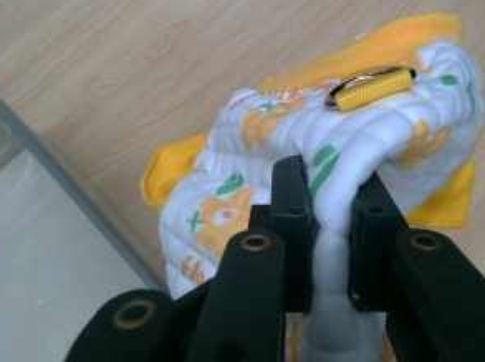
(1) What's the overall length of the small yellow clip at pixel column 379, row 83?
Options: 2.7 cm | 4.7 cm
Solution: 2.7 cm
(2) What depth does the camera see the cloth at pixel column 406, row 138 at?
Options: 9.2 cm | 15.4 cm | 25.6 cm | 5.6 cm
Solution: 9.2 cm
